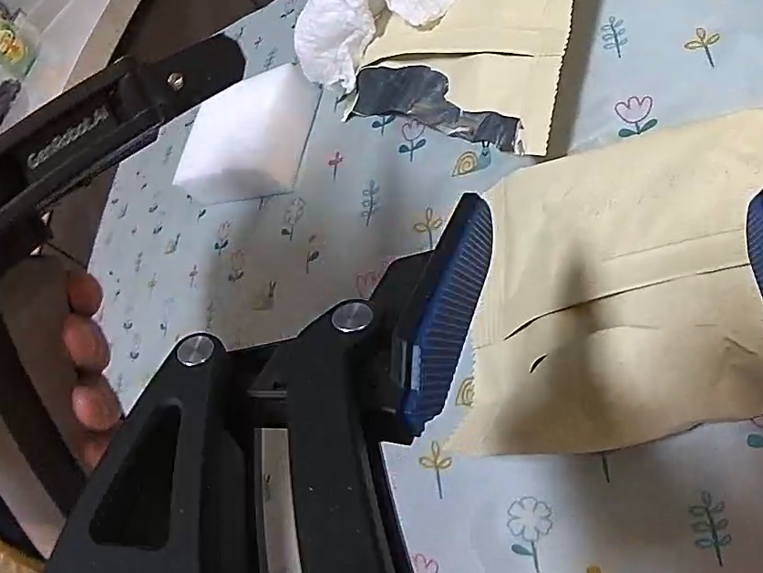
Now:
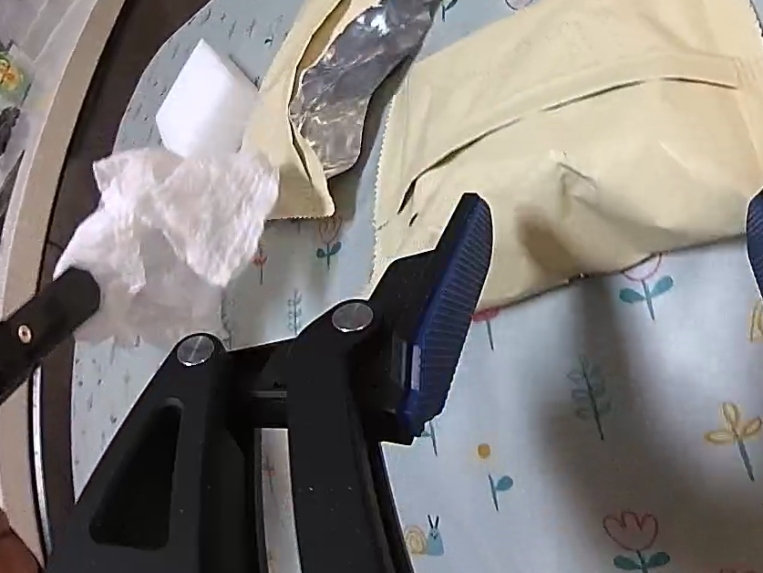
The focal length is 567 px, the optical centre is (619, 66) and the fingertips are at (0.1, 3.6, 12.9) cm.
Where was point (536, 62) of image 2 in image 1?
[682, 209]
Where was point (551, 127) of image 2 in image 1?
[709, 293]
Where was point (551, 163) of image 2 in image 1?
[714, 337]
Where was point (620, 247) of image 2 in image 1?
[756, 403]
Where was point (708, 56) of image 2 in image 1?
out of view
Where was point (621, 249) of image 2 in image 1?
[756, 404]
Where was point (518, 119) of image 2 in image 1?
[669, 279]
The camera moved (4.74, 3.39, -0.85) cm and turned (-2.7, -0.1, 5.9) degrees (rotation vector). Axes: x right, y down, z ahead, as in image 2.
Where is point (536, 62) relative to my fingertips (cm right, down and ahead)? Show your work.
Match in image 1: (682, 209)
Lens distortion: small
Without the rotation = (682, 209) rotated by (2.7, 0.1, -5.9) degrees = (695, 174)
Parallax in x = 695 - 536 = 159 px
Pixels from centre = 695 - 619 = 76 px
Depth = (focal length · move right - pixels from centre · move ahead) / parallax = (567 · 4.74 - 76 · (-0.85)) / 159 = (2687.58 - (-64.6)) / 159 = 2752.18 / 159 = 17.3 cm
Right of the camera = (x - centre x) · depth / focal length = (536 - 619) · 17.3 / 567 = -2.5 cm
Down from the camera = (y - centre y) · depth / focal length = (62 - 66) · 17.3 / 567 = -0.1 cm
Offset = (right, down, depth) - fingertips = (-2.5, -0.1, 17.3) - (0.1, 3.6, 12.9) = (-2.6, -3.7, 4.4) cm
Is that point where the fingertips would close? no
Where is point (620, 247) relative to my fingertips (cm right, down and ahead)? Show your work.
Match in image 1: (756, 403)
Lens distortion: too large to triangulate
Depth by eye ≈ 14.5 cm
Right of the camera ≈ 0.0 cm
Down from the camera ≈ 4.8 cm
Offset = (right, down, depth) - fingertips = (0.0, 4.8, 14.5) - (0.1, 3.6, 12.9) = (-0.1, 1.2, 1.6) cm
Is that point where the fingertips would close? maybe
